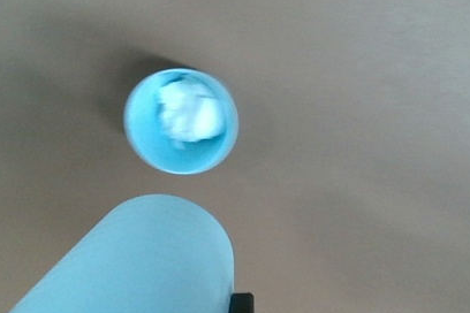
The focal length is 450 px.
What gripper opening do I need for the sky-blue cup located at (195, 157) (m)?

It's about 0.093 m across.

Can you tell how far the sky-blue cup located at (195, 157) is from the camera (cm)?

The sky-blue cup located at (195, 157) sits about 37.9 cm away.

